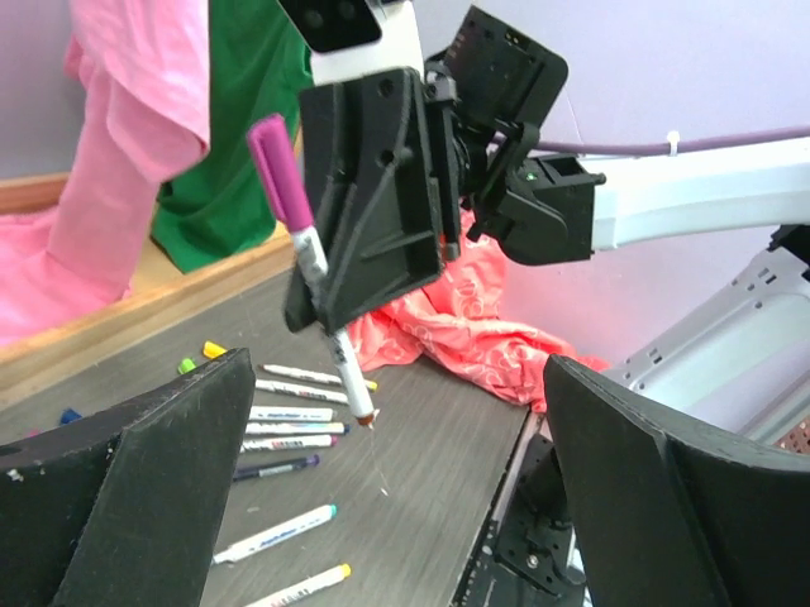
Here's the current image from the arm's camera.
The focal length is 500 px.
**Question:** Exercise: find the lateral displacement from the fingertips to the purple cap at (268, 139). (in millimeters) Roughly is fine.
**Answer:** 45 millimeters left

**Question:** How far ahead of your fingertips is the purple cap at (268, 139), counting only the way the gripper faces? (in millimeters) Roughly is fine.
**Answer:** 71 millimeters

**Question:** How long is a straight line from the fingertips to the yellow cap at (209, 347)? (in millimeters) Roughly is fine.
**Answer:** 423 millimeters

